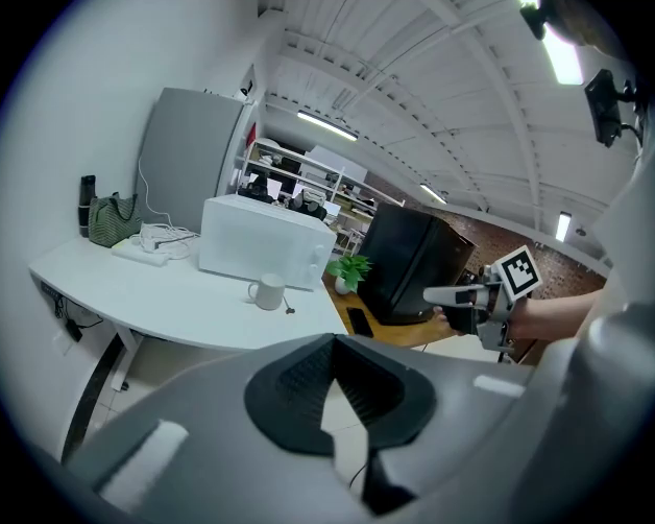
(1) Depth to point (369, 190), please.
Options: 3615.5 centimeters | 1687.3 centimeters | 787.4 centimeters | 367.5 centimeters
Solution: 367.5 centimeters
(2) Give the depth of point (211, 269) relative to the camera.
Options: 26.0 centimeters | 47.9 centimeters
Solution: 47.9 centimeters
(3) Check whether the distance from the camera to point (394, 301) exceeds 100 centimeters.
Options: No | Yes
Solution: No
(4) Can you tell if point (195, 229) is more than 30 centimeters away from the camera?
Options: Yes | No
Solution: Yes
